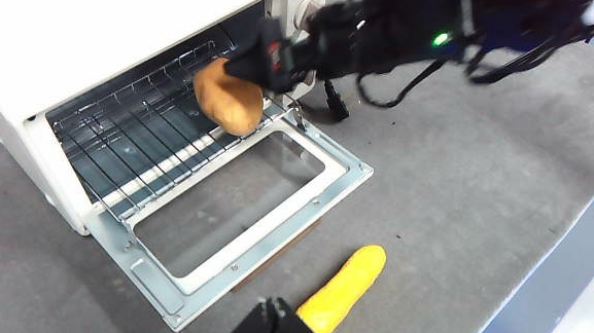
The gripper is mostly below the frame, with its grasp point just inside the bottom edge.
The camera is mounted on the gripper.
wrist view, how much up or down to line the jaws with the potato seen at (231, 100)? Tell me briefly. Approximately 18 mm up.
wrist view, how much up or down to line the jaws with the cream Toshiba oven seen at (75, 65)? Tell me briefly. Approximately 55 mm up.
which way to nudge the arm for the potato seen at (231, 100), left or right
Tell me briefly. The potato seen at (231, 100)? left.
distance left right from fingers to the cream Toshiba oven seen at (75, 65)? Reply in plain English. 164 mm left to line up with the cream Toshiba oven seen at (75, 65).
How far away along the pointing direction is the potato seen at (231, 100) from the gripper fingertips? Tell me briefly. Still 391 mm.
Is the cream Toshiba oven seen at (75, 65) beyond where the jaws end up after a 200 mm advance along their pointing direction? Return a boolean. true
